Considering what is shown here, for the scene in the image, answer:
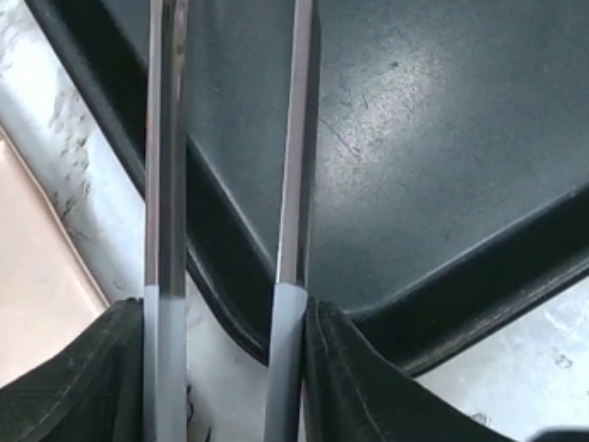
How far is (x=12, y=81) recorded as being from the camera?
193 mm

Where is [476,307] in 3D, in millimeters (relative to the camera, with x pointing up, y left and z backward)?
(-21, -45, -168)

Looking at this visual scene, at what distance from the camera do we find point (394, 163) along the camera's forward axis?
18.6 cm

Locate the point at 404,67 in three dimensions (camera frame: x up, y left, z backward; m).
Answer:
(0.042, -0.030, -0.188)

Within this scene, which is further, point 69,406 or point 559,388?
point 559,388

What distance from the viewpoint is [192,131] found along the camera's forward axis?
0.619 feet

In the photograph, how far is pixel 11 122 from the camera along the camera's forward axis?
19.2cm

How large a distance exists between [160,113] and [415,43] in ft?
0.265

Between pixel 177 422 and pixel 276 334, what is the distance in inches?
1.01

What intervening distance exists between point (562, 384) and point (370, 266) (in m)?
0.061

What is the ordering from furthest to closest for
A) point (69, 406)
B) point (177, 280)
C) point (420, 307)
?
1. point (420, 307)
2. point (177, 280)
3. point (69, 406)

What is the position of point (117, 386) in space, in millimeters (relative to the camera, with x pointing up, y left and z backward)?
(-26, 28, -105)

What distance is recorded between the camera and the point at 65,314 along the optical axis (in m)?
0.185

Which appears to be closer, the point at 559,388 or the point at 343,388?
the point at 343,388

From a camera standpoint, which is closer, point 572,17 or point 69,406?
point 69,406

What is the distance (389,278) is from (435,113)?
4.7 cm

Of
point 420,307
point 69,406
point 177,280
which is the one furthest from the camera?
point 420,307

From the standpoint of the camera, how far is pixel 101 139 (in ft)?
0.629

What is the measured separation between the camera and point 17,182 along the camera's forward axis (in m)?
0.188

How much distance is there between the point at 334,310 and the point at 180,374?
1.30 inches

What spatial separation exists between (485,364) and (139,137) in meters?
0.111

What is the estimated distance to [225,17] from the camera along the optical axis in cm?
19.1

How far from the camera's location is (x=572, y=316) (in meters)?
0.185
